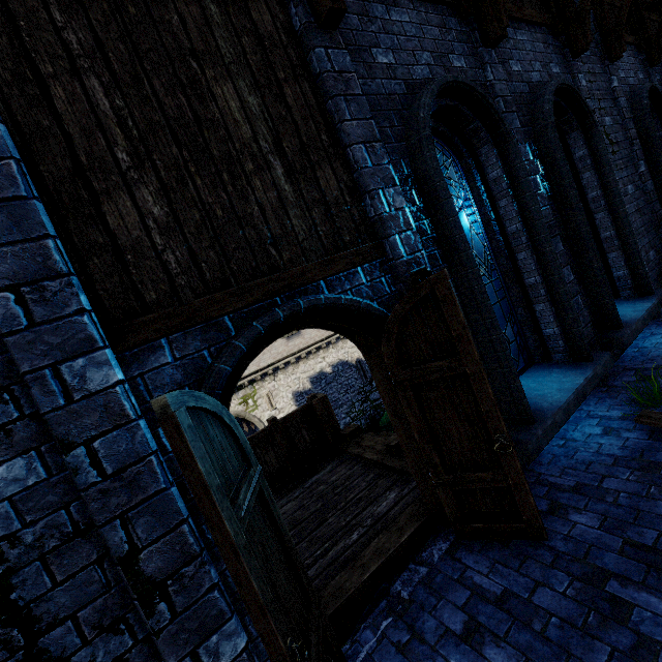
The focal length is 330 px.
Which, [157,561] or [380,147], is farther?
[380,147]

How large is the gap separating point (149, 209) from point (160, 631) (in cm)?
274

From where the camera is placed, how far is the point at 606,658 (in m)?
2.12

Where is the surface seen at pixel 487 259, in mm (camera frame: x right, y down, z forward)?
(2315, -1062, 4891)

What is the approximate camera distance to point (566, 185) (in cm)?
514

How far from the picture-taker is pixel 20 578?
1.77 metres

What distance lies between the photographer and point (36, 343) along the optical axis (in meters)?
1.88

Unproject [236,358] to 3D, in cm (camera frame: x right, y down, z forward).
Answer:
(-71, 21, 249)

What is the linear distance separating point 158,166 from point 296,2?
2255 mm

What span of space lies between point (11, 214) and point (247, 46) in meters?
2.44

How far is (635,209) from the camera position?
278 inches

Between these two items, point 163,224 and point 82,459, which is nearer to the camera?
point 82,459

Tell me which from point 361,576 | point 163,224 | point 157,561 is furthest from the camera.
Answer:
point 361,576

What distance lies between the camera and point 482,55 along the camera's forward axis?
4715 millimetres

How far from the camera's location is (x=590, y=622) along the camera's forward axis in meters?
2.34

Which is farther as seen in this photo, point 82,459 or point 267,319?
point 267,319

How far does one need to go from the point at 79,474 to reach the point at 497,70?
671cm

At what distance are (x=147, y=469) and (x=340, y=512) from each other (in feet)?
11.0

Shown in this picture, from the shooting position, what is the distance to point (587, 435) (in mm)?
4172

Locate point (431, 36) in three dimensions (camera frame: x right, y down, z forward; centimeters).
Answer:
(130, -380, 427)

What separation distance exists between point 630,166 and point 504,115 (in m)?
4.79

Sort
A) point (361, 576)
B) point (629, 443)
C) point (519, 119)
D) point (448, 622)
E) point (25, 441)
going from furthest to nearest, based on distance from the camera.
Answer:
point (519, 119) → point (629, 443) → point (361, 576) → point (448, 622) → point (25, 441)

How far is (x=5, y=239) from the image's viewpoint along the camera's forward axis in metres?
1.88
